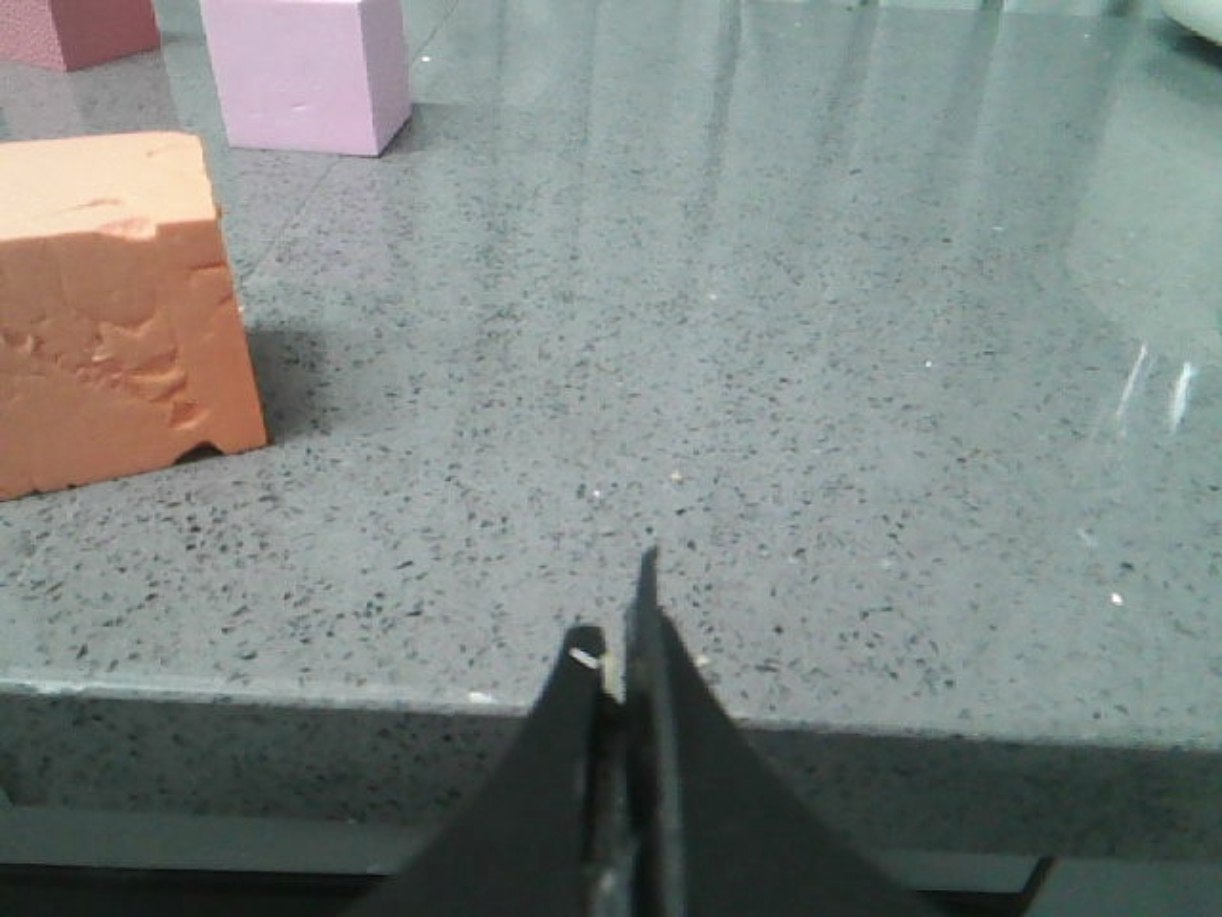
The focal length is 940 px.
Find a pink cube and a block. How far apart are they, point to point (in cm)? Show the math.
Pink cube: pixel (48, 33), depth ~ 46.5 cm
Block: pixel (125, 358), depth ~ 20.3 cm
Difference in the image plane ~ 24.9 cm
Depth difference = 46.5 - 20.3 = 26.2 cm
Total distance = sqrt(difference in the image plane**2 + depth difference**2) = sqrt(24.9**2 + 26.2**2) = 36.1 cm
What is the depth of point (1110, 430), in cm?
25.0
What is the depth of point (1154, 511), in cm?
22.3
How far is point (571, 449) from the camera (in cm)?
23.3
